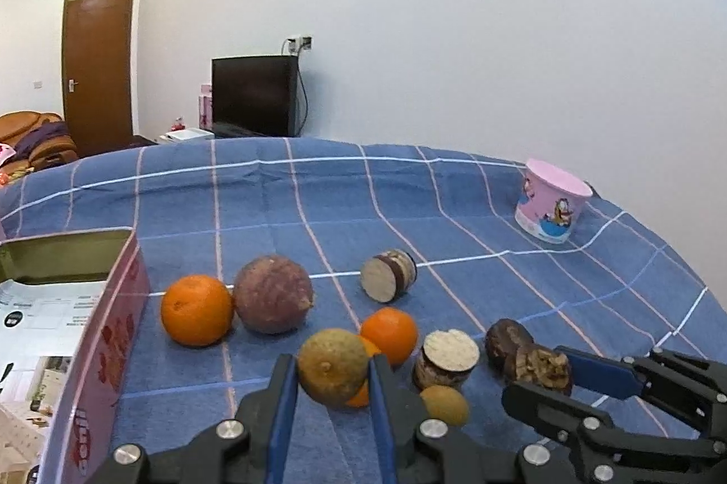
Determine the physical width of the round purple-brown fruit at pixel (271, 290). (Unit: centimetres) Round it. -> 5
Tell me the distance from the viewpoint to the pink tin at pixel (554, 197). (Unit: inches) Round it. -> 14
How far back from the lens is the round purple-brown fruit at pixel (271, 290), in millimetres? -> 189
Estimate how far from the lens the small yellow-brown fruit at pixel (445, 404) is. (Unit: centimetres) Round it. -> 15
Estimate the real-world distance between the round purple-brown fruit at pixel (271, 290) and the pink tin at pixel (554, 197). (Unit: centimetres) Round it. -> 36
